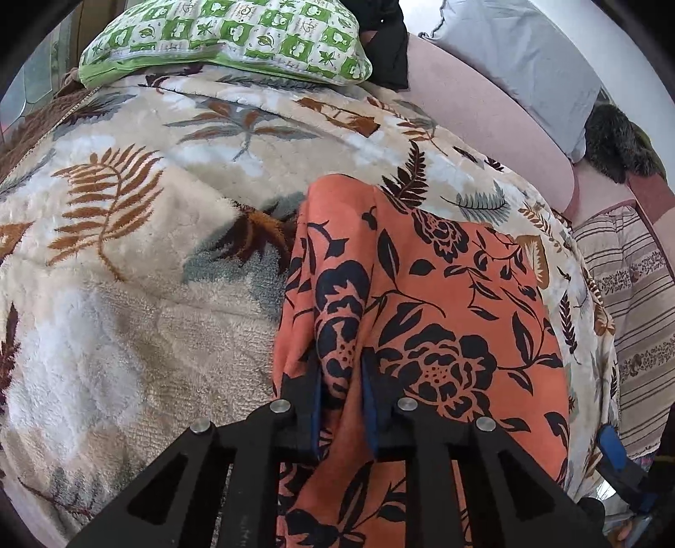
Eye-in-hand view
the surface at (539, 196) observed depth - 50.9 centimetres
the surface at (329, 390) observed depth - 9.8 centimetres
the surface at (114, 285) observed depth - 10.7 centimetres
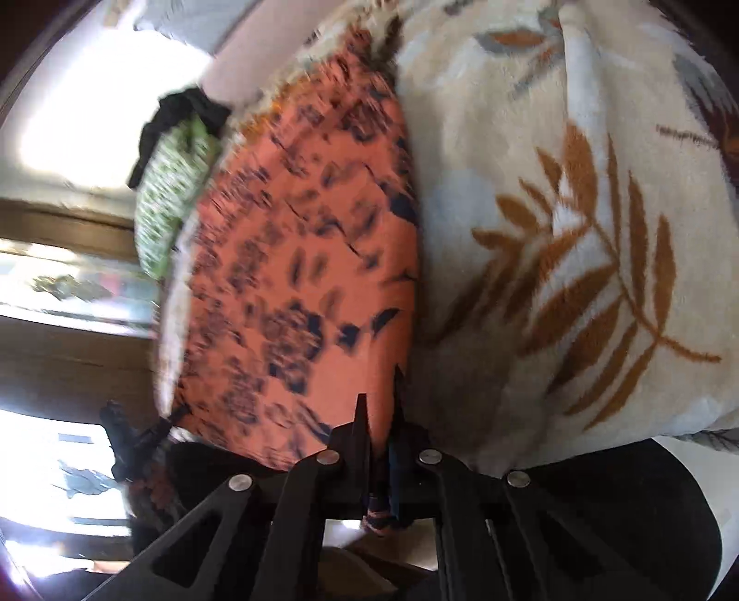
the surface at (417, 98) observed depth - 16.2 centimetres
the surface at (291, 249) observed depth - 22.6 centimetres
the surface at (329, 115) observed depth - 22.8 centimetres
